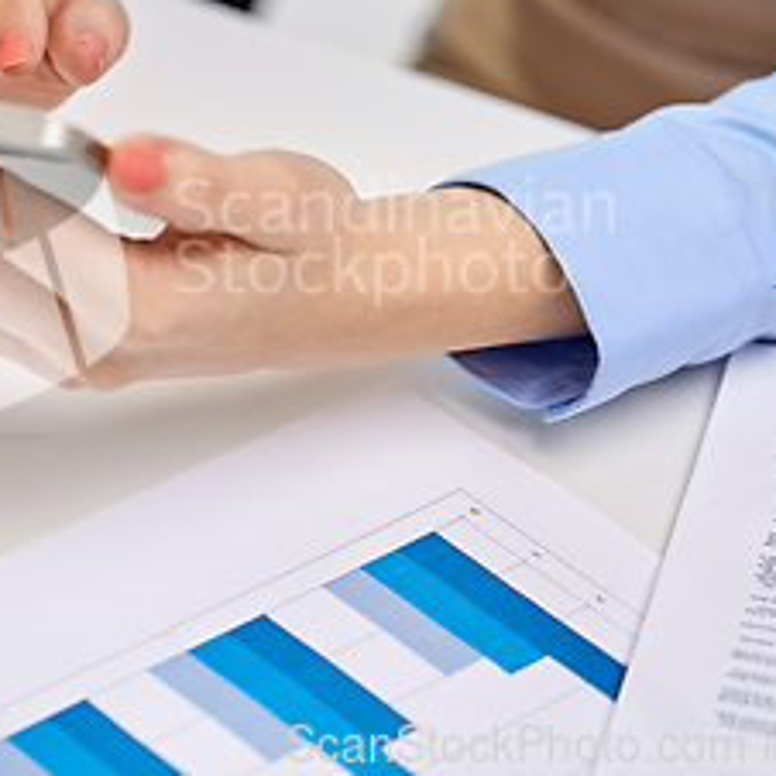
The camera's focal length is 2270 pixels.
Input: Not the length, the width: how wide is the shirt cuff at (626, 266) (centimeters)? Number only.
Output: 11.7
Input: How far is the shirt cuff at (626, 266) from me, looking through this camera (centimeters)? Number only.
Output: 78.4
